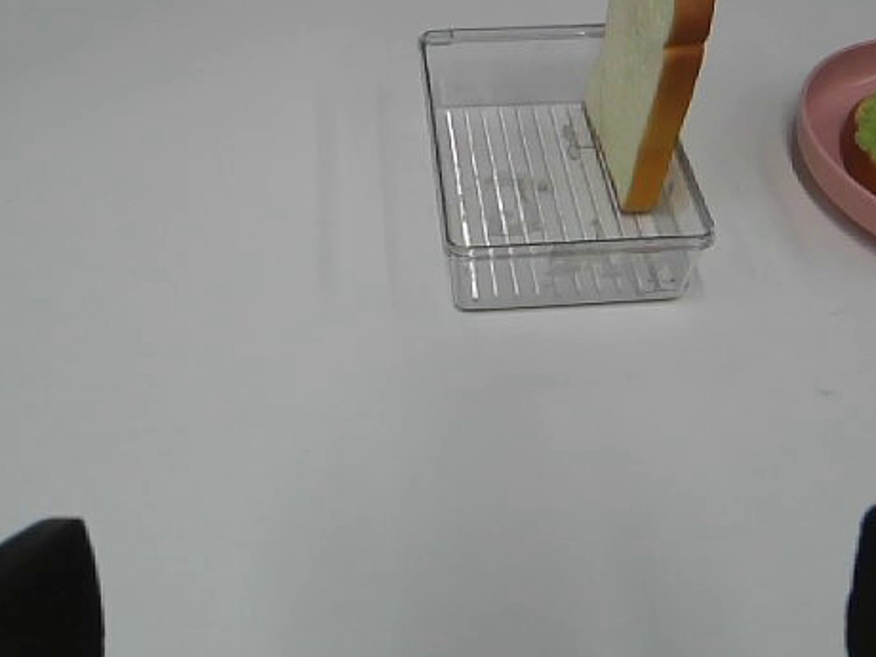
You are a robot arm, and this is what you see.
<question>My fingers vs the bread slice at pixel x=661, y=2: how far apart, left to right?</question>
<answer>9.7 centimeters right.</answer>
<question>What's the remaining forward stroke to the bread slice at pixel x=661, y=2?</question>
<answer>38.2 centimeters.</answer>
